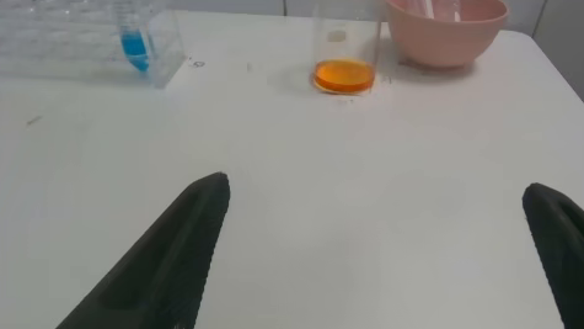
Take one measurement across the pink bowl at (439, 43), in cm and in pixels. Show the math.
Actual size ≈ 13.0 cm
Edges: (389, 25), (503, 25)
Size in the image = 503 - 389 = 114 px
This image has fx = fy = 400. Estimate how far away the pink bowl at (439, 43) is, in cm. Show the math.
Distance = focal length · actual size / size in the image = 400 · 13.0 / 114 = 45.6 cm
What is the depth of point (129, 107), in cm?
41.2
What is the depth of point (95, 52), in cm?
43.8
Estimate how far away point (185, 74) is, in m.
0.471
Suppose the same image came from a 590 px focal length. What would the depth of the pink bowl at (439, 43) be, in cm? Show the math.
Distance = focal length · actual size / size in the image = 590 · 13.0 / 114 = 67.3 cm
